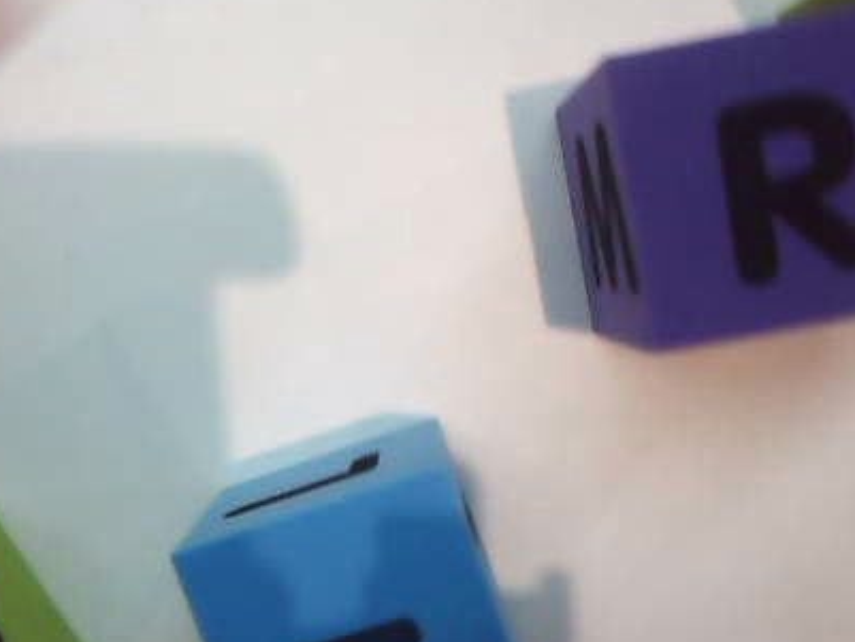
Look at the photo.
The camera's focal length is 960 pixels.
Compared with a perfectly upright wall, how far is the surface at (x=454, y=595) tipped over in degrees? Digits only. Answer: 90
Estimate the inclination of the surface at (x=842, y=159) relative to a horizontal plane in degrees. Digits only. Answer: 1
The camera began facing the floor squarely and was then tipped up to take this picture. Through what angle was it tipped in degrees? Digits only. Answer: 4
